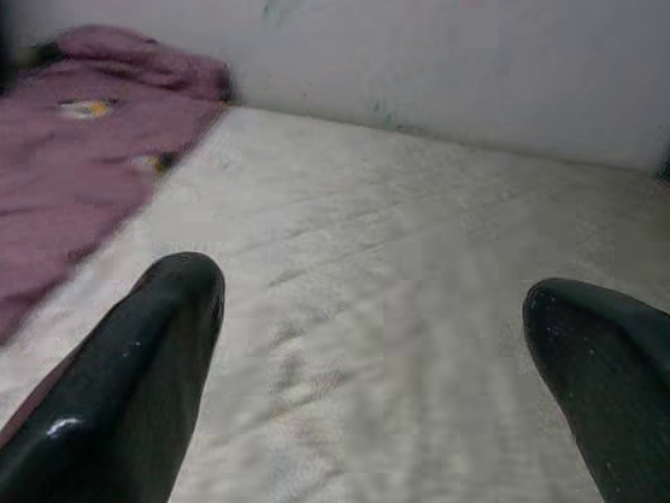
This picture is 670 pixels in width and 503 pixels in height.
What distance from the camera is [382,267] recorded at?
77.9cm

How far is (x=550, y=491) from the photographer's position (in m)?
0.48

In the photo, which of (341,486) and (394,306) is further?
(394,306)

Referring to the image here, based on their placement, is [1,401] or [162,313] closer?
[162,313]

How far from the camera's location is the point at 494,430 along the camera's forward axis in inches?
21.29

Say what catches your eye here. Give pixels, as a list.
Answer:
- pale wall (465, 42)

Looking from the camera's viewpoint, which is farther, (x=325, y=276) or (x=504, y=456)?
(x=325, y=276)

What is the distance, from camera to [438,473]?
19.13 inches

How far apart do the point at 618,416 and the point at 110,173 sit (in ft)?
2.97

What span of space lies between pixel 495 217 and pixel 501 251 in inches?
5.10

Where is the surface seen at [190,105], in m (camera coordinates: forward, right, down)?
(1.146, -0.332, -0.336)

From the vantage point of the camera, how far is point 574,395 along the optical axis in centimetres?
8.4

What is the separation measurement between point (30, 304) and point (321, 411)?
37.2 cm

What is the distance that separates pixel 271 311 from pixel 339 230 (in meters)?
0.25

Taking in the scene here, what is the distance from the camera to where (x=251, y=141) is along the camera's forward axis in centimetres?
111.4

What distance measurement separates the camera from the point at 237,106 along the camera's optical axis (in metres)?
1.29

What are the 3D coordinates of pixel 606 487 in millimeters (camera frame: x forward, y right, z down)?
(75, 43, 37)

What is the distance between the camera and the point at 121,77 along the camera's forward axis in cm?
119.3
